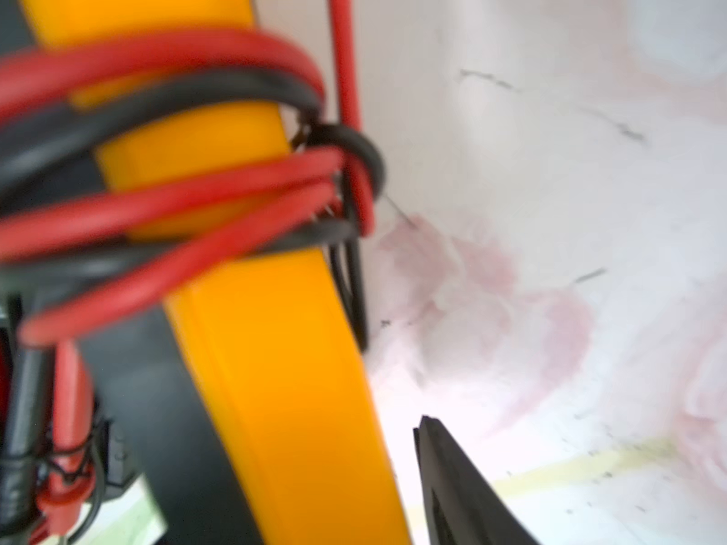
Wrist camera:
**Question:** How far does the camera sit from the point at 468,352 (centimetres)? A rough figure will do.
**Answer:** 11

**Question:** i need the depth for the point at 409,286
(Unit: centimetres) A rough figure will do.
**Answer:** 10

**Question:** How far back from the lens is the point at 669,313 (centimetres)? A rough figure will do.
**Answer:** 10

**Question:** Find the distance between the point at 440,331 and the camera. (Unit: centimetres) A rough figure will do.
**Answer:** 11

